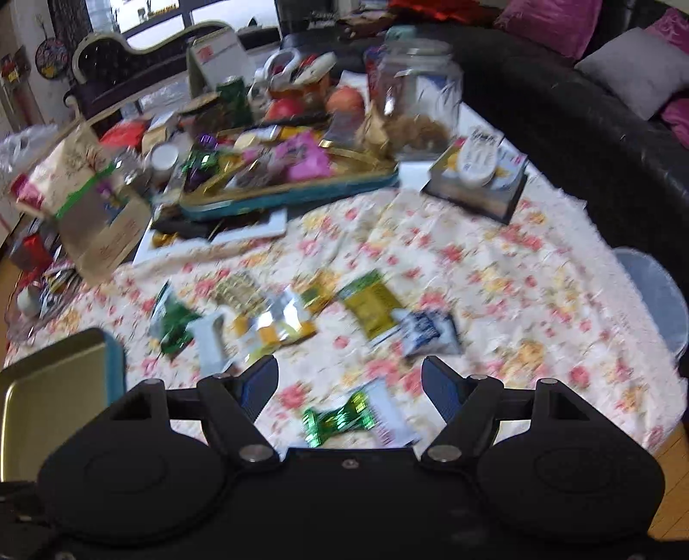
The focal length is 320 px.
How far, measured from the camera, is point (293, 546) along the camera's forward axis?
0.113ft

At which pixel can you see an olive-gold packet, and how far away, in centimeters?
[373,306], 30.5 centimeters

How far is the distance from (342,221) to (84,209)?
14.84 inches

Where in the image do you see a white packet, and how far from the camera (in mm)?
(211, 340), 286 mm

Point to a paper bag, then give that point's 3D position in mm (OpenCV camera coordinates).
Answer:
[93,203], at (-377, -116, 343)

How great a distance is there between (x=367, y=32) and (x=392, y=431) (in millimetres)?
1413

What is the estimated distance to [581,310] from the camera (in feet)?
0.913

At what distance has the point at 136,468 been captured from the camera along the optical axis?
0.043 metres

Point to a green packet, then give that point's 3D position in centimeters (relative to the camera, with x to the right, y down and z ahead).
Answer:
[172, 321], at (-19.0, 4.1, 30.0)

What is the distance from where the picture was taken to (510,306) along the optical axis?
0.988 feet

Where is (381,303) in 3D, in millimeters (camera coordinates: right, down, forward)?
(28, 20, 307)

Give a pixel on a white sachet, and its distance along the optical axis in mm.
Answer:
(390, 414), 239 mm

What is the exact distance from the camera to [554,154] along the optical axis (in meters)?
0.697

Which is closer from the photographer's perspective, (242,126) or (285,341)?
(285,341)

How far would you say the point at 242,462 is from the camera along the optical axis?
5.2 centimetres

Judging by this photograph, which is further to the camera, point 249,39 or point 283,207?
point 249,39

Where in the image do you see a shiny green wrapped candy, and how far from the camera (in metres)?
[338, 420], 0.244 metres

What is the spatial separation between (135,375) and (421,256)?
348 millimetres

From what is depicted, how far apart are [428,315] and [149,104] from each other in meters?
2.979

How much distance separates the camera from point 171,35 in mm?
1616

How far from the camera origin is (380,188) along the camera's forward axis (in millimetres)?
420

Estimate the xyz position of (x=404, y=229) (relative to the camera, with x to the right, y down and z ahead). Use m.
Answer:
(0.061, -0.063, 0.373)

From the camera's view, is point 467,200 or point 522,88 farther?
point 522,88
